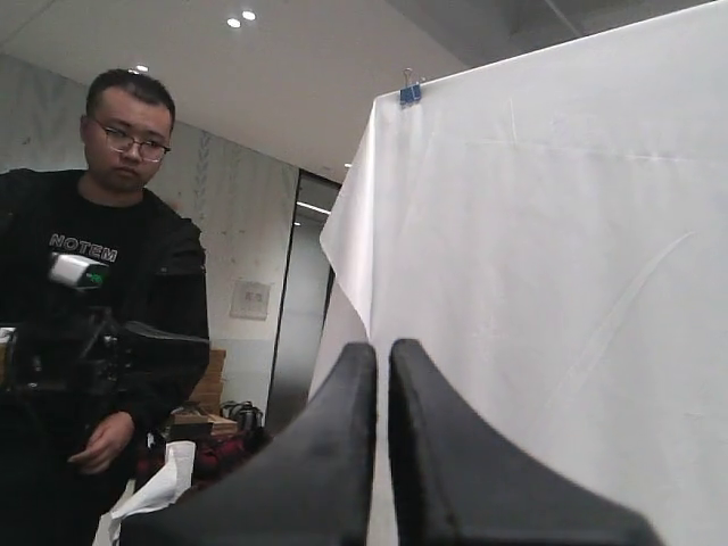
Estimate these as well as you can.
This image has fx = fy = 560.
I'd like the distance from the camera to the spot at pixel (x=589, y=91).
[A] 1.778 metres
[B] 6.984 metres
[C] 0.897 metres
[D] 3.524 metres
Answer:
C
quick check: the spot at pixel (x=488, y=432) or the spot at pixel (x=306, y=149) closer to cam?
[A] the spot at pixel (x=488, y=432)
[B] the spot at pixel (x=306, y=149)
Answer:
A
What distance separates the spot at pixel (x=319, y=145) from the camera?
[A] 8.390 metres
[B] 3.394 metres
[C] 5.336 metres
Answer:
C
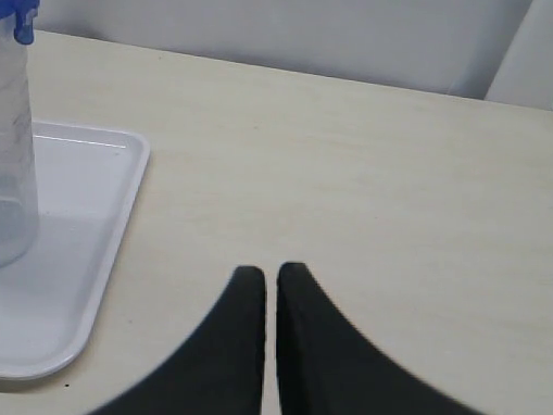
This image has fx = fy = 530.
I'd like the distance from the camera to the spot at pixel (x=476, y=8).
[A] 0.664 metres
[B] 0.436 metres
Answer:
A
quick check: the spot at pixel (x=67, y=122) or the spot at pixel (x=61, y=242) closer to cam?
[A] the spot at pixel (x=67, y=122)
[B] the spot at pixel (x=61, y=242)
Answer:
B
What distance separates the spot at pixel (x=413, y=410) from the camera?
[A] 0.063 metres
[B] 0.044 metres
Answer:
A
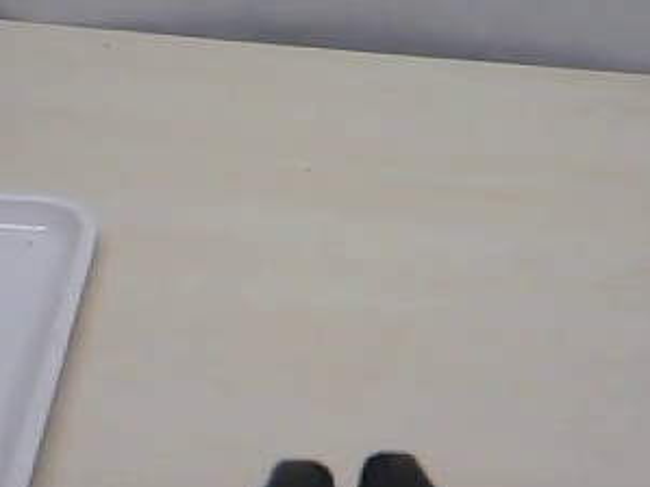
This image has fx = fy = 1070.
I'd like the distance from the camera to the spot at pixel (x=229, y=164).
[A] 0.565 metres
[B] 0.261 metres
Answer:
A
quick check: the spot at pixel (x=344, y=455) or the spot at pixel (x=231, y=159) closer to cam?
[A] the spot at pixel (x=344, y=455)
[B] the spot at pixel (x=231, y=159)
Answer:
A
What distance separates the spot at pixel (x=375, y=333) from the camera?
[A] 0.253 metres
[B] 0.452 metres
[C] 0.142 metres
Answer:
B
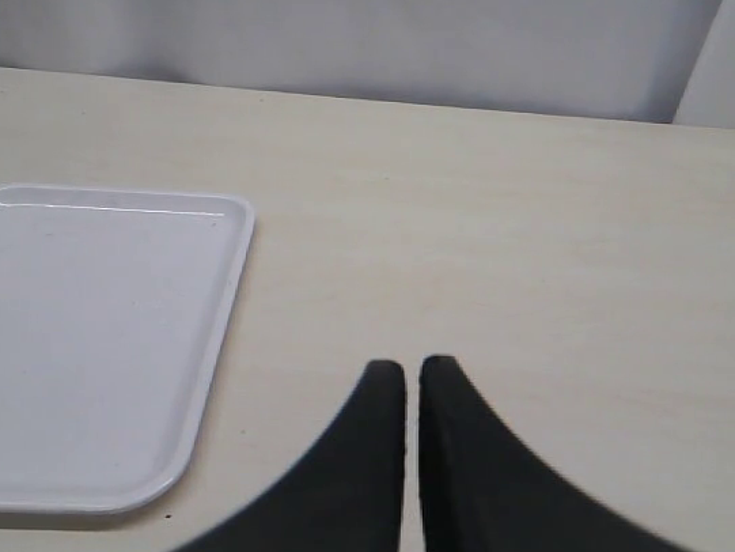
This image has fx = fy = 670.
I'd like the distance from the camera to the spot at pixel (x=8, y=189).
[A] 0.198 metres
[B] 0.314 metres
[C] 0.787 metres
[D] 0.497 metres
Answer:
D
quick check: the spot at pixel (x=319, y=336) or the spot at pixel (x=588, y=253) closer to cam?
[A] the spot at pixel (x=588, y=253)
[B] the spot at pixel (x=319, y=336)
Answer:
B
What distance separates the spot at pixel (x=582, y=166) from the camera?
[A] 1.658 metres
[B] 0.602 metres
[C] 2.750 metres
[D] 0.999 metres
Answer:
B
